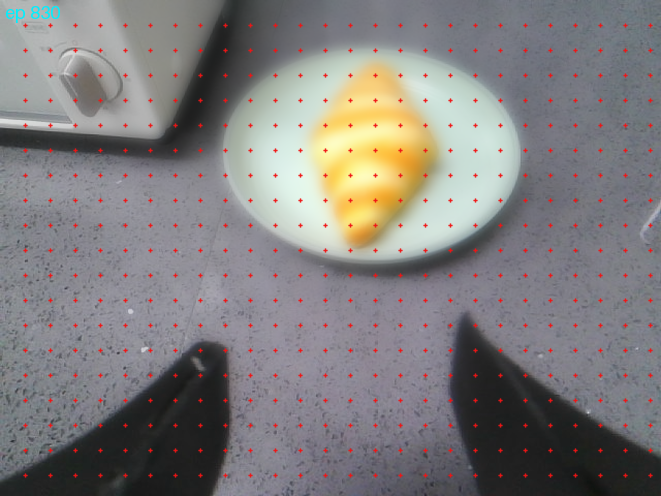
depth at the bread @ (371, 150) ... 12 inches
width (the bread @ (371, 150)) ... 3 inches
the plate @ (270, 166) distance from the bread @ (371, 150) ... 3 inches
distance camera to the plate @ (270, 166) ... 14 inches
